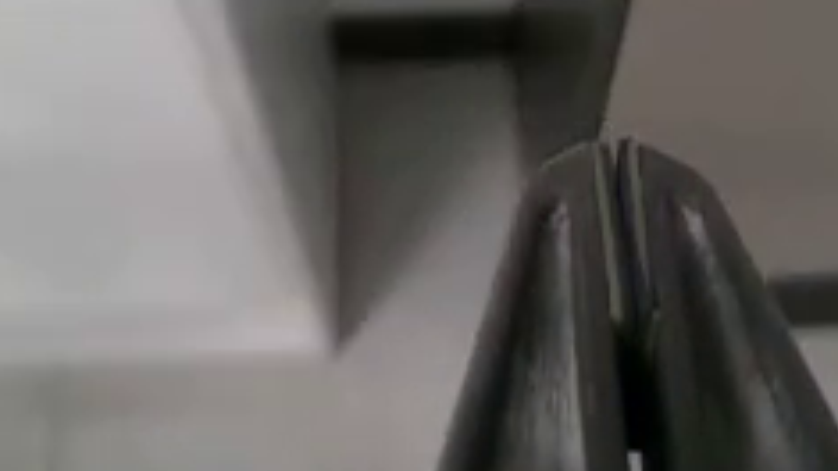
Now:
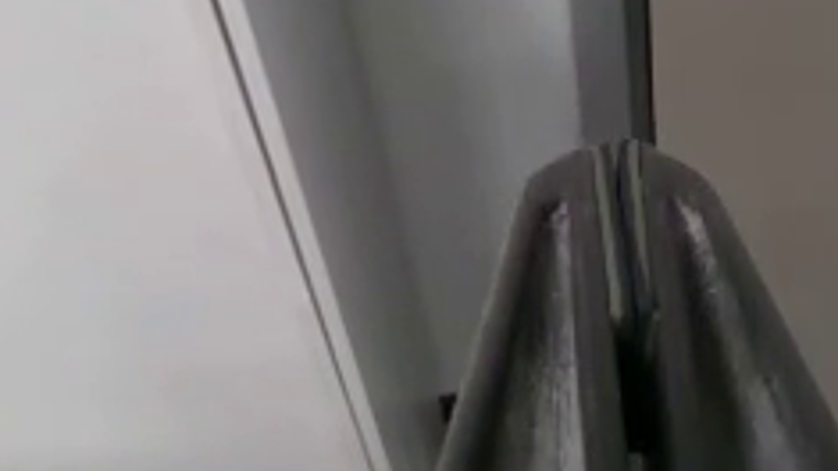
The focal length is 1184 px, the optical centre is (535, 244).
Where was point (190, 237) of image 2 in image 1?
out of view
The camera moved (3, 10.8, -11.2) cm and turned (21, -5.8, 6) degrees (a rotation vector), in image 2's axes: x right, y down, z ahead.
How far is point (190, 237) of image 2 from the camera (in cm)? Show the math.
Match in image 1: out of view, so can't triangulate
Depth by eye: about 68.0 cm
